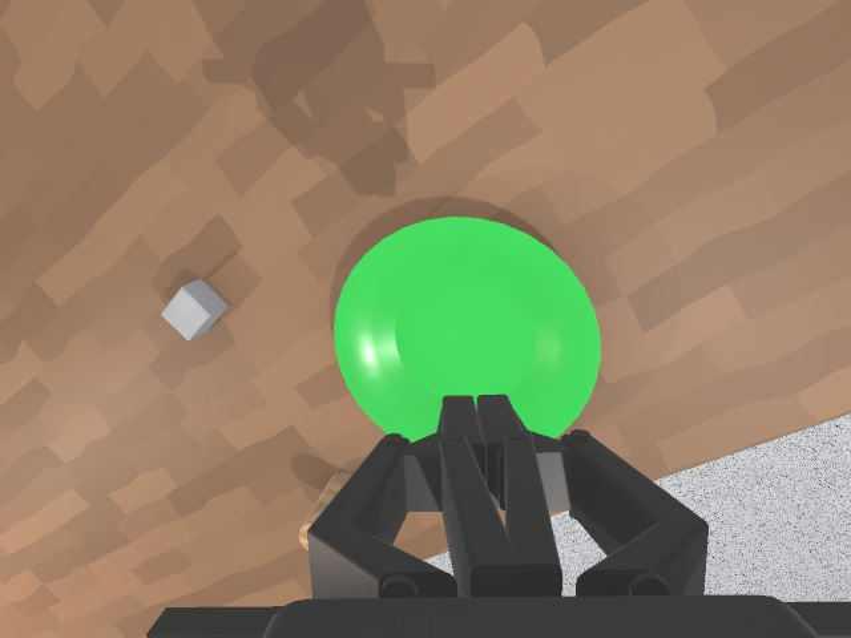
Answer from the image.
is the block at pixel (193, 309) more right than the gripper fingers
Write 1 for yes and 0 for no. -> 0
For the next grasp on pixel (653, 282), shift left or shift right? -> For pixel (653, 282), it's right.
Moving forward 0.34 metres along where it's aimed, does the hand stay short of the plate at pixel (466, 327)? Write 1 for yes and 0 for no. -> 0
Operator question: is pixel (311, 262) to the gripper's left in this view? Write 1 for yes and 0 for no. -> 1
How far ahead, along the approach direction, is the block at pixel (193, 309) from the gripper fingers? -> Close to 173 millimetres.
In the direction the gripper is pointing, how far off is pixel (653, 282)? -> Estimated 132 millimetres.
